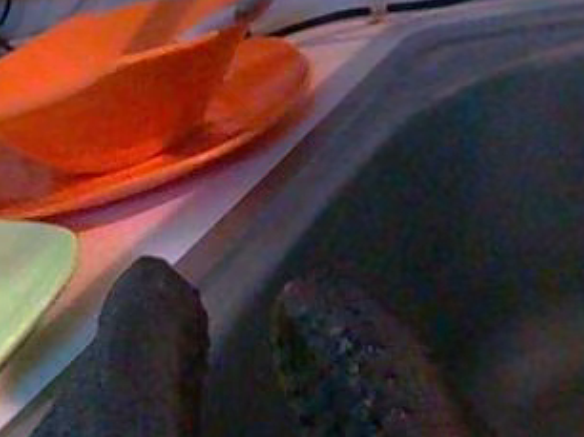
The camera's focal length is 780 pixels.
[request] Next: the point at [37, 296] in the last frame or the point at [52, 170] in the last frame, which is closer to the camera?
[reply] the point at [37, 296] in the last frame
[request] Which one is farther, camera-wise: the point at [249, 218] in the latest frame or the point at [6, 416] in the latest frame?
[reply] the point at [249, 218] in the latest frame
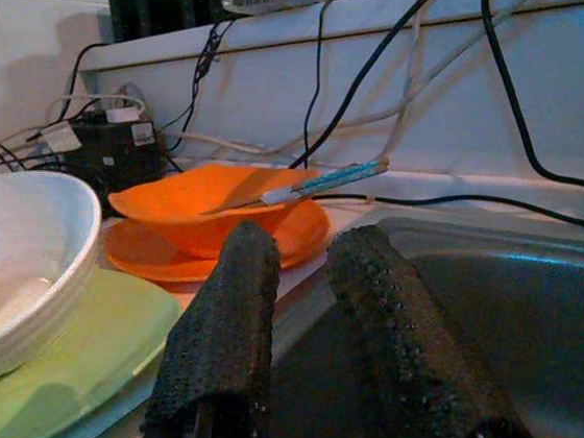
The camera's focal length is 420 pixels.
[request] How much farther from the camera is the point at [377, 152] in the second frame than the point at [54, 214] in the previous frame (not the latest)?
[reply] 146 mm
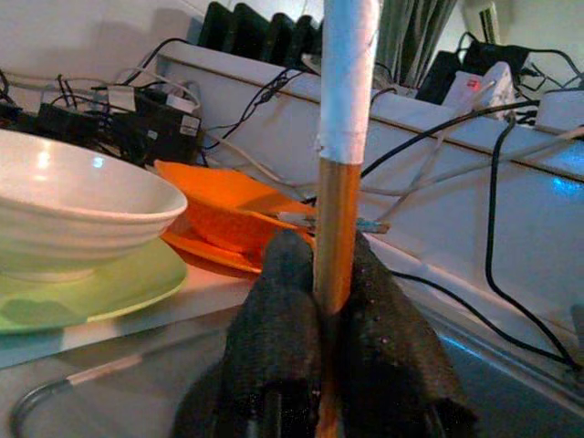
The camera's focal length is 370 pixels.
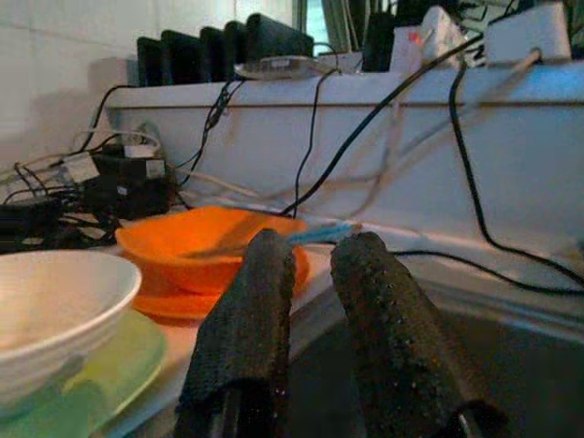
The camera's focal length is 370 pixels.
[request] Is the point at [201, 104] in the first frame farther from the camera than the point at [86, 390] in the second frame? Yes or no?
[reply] yes
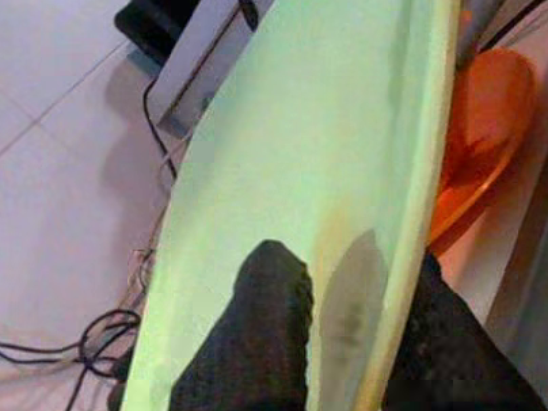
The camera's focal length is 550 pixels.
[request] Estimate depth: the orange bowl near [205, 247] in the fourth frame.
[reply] 436 mm
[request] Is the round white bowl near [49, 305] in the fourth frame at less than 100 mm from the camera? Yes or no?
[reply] no
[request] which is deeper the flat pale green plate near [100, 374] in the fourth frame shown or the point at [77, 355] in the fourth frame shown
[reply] the flat pale green plate near [100, 374] in the fourth frame shown
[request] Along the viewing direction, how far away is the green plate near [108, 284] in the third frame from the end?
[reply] 237 mm
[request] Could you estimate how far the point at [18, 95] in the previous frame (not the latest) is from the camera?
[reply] 635 mm
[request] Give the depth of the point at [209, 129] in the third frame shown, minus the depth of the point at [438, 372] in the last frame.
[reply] 625 mm
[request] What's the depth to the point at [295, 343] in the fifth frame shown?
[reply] 68 mm
